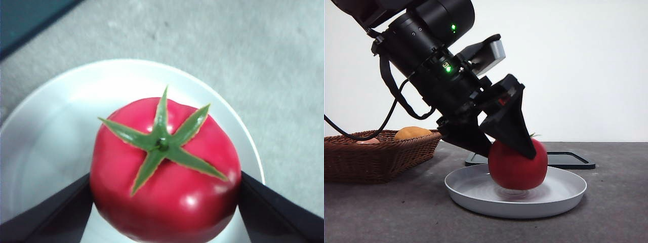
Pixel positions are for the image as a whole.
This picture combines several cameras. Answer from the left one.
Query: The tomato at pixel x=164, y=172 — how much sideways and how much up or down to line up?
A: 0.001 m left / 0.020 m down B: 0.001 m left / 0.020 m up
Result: B: 0.001 m left / 0.020 m up
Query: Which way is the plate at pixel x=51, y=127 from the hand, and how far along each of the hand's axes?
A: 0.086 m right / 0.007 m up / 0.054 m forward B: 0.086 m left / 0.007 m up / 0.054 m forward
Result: B: 0.086 m left / 0.007 m up / 0.054 m forward
